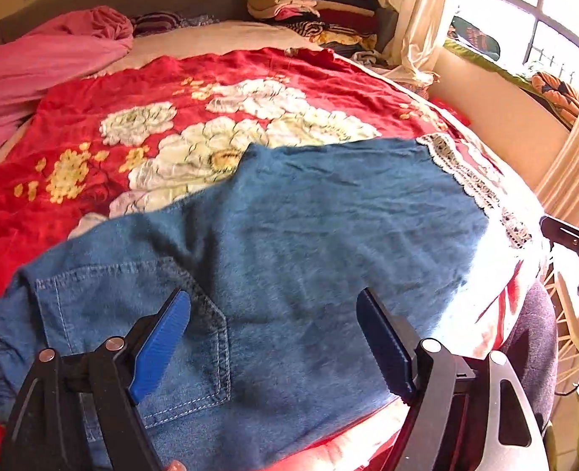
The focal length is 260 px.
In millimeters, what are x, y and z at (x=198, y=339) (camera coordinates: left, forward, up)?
(51, 134, -60)

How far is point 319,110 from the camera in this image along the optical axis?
0.355 meters

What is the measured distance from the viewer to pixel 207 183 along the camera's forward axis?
0.224m

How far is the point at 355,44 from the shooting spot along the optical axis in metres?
1.417

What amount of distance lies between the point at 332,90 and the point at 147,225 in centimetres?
41.8

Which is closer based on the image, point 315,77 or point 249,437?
point 249,437

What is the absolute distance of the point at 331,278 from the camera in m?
0.168

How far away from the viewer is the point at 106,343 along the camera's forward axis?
64 mm

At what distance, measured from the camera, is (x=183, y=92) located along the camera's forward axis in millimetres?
348

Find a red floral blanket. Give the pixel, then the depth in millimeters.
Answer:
[74, 135], 240 millimeters

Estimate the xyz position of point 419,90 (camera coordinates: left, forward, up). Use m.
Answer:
(-0.808, 1.253, 0.861)

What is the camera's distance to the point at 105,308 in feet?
0.389

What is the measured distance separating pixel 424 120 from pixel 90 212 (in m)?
0.492

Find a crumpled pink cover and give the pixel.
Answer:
[15, 80]

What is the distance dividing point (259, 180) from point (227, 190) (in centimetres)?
2.9

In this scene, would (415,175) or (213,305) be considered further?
(415,175)

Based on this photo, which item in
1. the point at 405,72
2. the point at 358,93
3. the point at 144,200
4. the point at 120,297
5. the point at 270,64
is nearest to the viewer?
the point at 120,297

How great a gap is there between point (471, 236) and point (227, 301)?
9.25 inches

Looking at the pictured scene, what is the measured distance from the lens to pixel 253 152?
21.3cm
